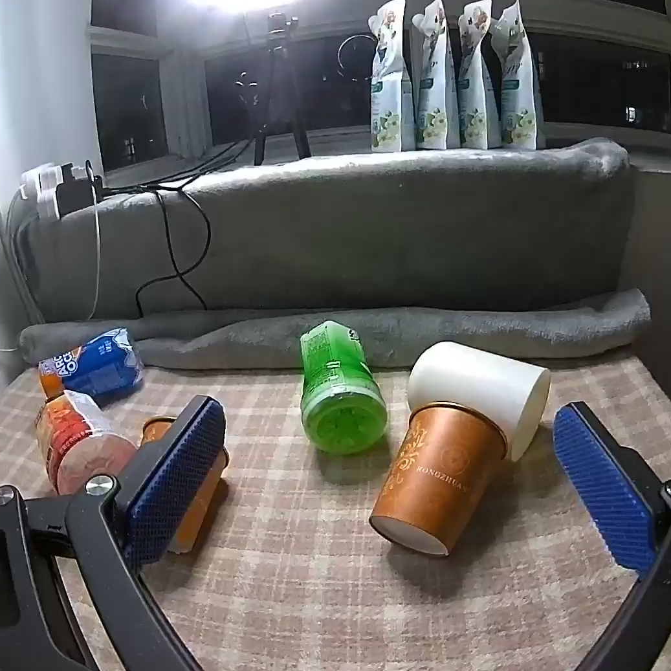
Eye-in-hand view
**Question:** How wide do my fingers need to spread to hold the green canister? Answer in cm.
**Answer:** Around 5.9 centimetres

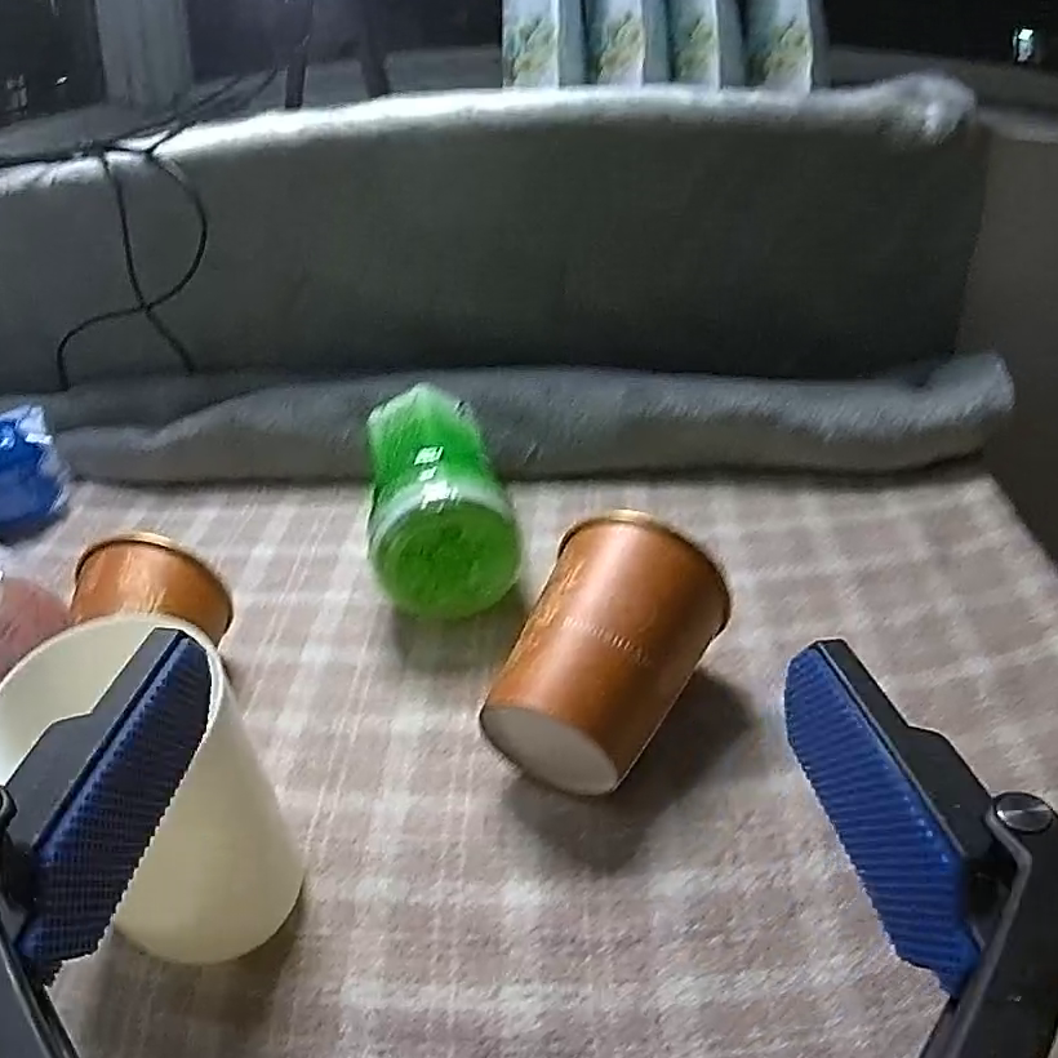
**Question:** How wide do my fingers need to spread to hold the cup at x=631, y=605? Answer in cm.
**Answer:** Around 5.8 centimetres

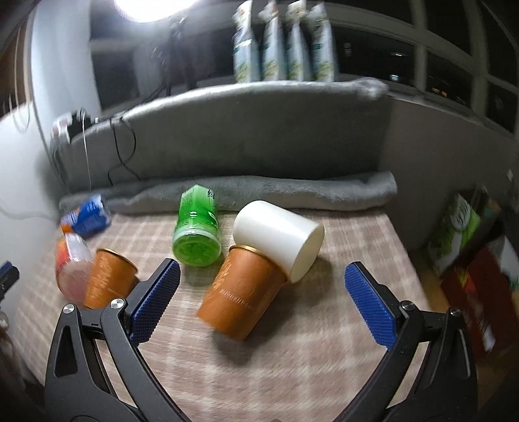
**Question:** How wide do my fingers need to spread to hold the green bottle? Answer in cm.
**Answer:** Around 5.5 centimetres

